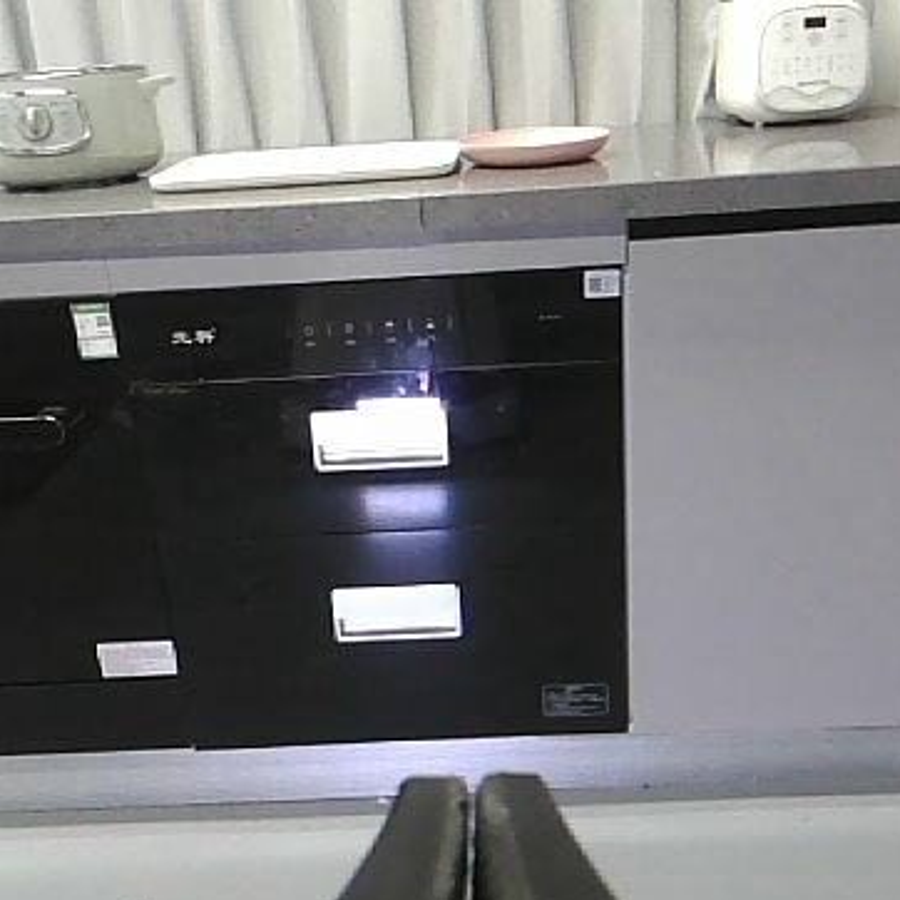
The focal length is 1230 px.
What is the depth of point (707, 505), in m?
1.50
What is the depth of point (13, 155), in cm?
152.1
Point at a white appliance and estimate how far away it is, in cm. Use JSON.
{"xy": [791, 60], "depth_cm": 168.2}
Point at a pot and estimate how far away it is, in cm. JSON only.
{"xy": [63, 125], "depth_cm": 151.1}
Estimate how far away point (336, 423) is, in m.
1.47
